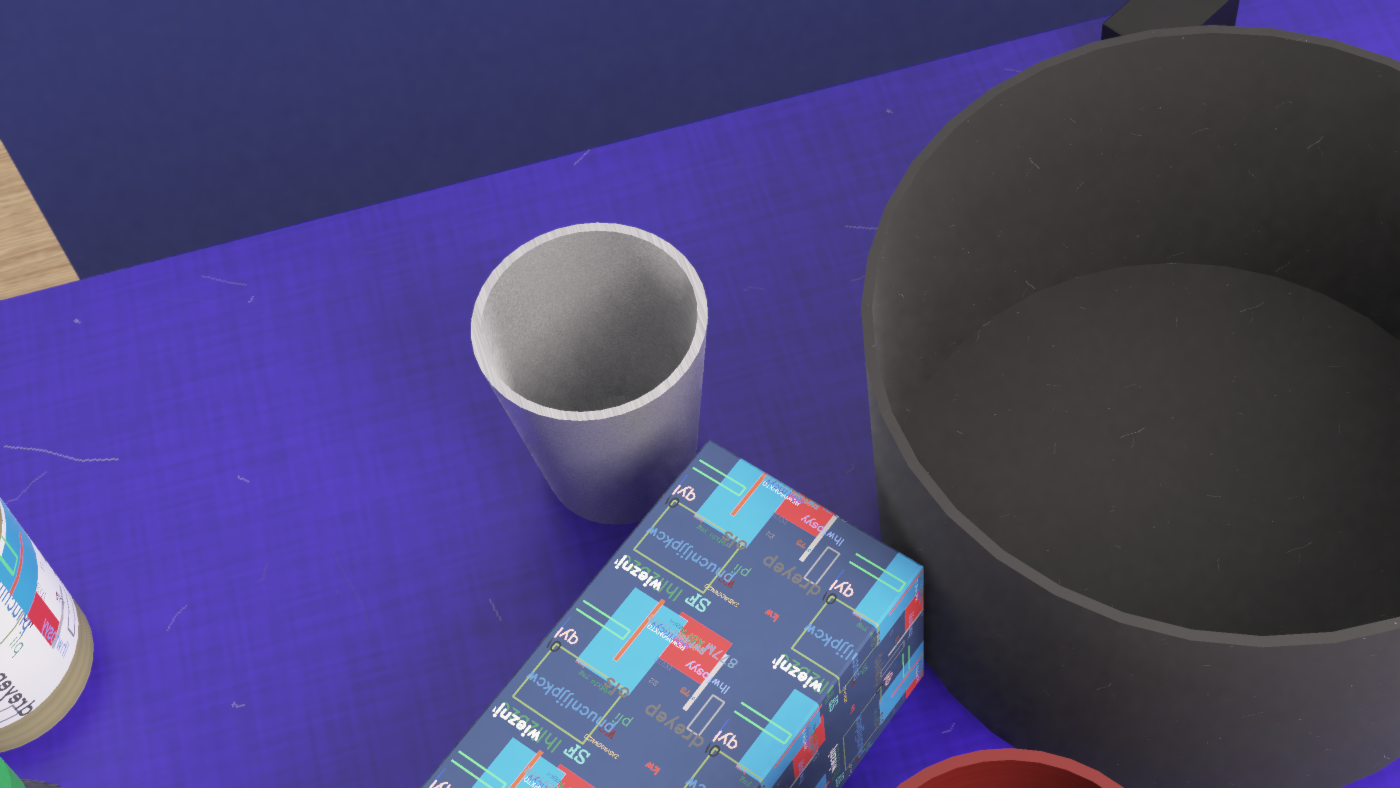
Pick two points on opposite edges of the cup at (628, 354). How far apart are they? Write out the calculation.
Physical size ≈ 6.6 cm
Endpoints: (513, 423), (706, 308)
Apparent size = √((706 − 513)² + (423 − 308)²) = 225 px
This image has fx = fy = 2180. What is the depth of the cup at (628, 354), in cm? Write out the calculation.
Distance from the camera = focal length × physical size ÷ apparent size = 2180 × 6.6 ÷ 225 = 63.9 cm
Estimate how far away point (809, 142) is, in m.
0.77
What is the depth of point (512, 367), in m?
0.67
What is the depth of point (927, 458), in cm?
69.6
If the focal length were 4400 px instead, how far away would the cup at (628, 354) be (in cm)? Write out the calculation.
Distance from the camera = focal length × physical size ÷ apparent size = 4400 × 6.6 ÷ 225 = 129.1 cm
